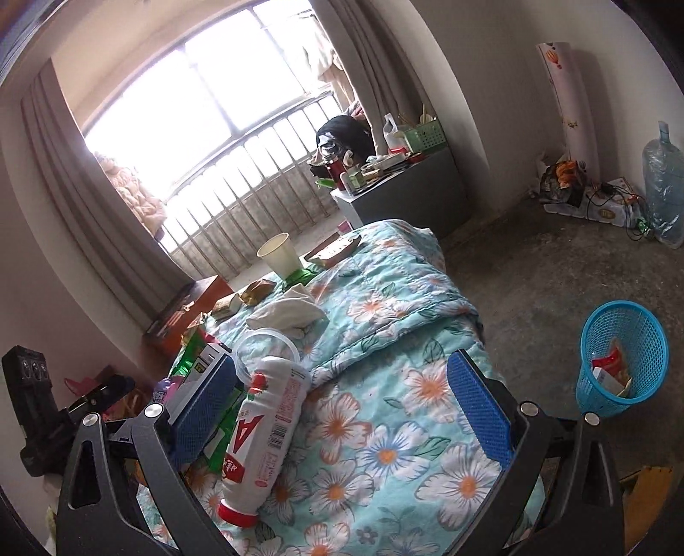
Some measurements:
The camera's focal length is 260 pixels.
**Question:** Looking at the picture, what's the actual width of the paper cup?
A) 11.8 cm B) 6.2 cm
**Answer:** B) 6.2 cm

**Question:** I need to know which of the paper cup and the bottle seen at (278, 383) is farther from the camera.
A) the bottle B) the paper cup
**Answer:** B) the paper cup

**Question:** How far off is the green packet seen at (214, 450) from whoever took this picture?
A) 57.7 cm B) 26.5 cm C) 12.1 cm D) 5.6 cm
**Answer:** B) 26.5 cm

